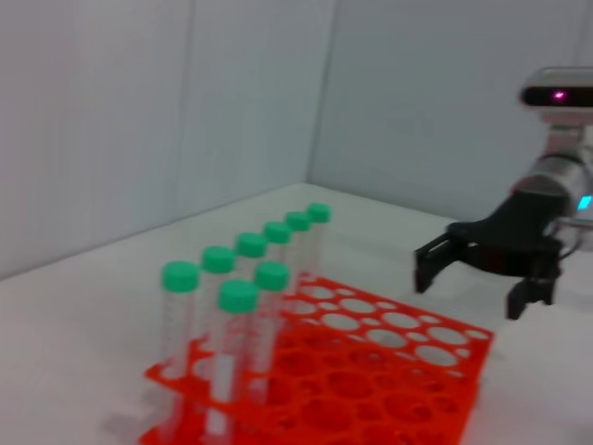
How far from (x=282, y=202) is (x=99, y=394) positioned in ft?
1.763

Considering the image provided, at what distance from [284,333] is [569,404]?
243 mm

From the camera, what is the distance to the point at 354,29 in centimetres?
94.2

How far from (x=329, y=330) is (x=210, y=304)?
9.9 centimetres

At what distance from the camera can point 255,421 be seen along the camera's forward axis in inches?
11.64

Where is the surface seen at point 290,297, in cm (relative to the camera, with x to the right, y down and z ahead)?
(0.0, 5.7, 44.2)

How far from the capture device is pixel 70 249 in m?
0.584

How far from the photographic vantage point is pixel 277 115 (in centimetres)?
87.6

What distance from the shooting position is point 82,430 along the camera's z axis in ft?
1.146

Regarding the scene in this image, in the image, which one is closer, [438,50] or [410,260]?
[410,260]

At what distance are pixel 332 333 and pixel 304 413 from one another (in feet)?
0.298

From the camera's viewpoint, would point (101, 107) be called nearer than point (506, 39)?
Yes

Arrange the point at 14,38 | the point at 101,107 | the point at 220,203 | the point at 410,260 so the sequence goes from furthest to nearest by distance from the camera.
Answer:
the point at 220,203
the point at 410,260
the point at 101,107
the point at 14,38

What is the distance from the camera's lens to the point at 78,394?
380mm

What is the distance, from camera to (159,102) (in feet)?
2.069

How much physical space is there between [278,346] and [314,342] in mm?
27

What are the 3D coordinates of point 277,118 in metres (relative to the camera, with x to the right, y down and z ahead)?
(-0.020, -0.166, 0.878)

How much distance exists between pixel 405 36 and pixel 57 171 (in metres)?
0.604

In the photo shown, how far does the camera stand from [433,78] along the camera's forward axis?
90.5 cm

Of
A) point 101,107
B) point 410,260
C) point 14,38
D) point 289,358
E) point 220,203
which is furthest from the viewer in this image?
point 220,203

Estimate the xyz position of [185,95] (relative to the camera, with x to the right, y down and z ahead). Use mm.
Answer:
(-123, -153, 666)

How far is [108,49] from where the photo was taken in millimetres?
543
